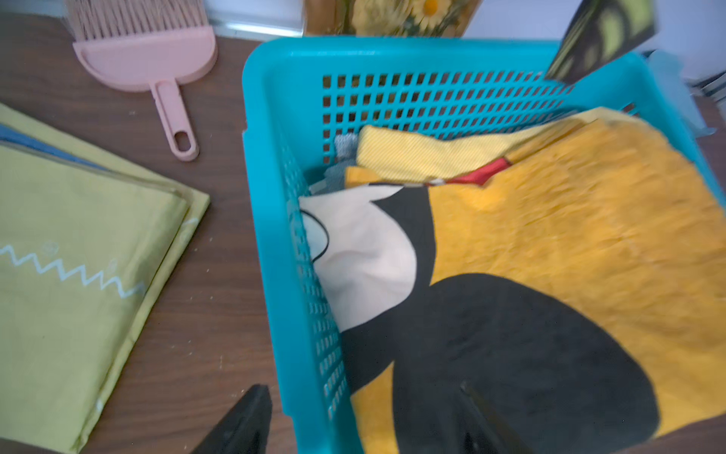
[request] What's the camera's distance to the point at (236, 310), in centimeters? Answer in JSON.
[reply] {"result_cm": 21.1}
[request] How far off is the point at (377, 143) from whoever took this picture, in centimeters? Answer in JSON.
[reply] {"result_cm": 20.9}
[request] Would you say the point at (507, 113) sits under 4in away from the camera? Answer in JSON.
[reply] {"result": false}
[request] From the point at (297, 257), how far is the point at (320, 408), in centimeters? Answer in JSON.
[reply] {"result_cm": 6.6}
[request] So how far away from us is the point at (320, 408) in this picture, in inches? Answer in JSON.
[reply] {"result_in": 4.5}
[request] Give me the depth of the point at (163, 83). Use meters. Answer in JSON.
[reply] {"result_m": 0.242}
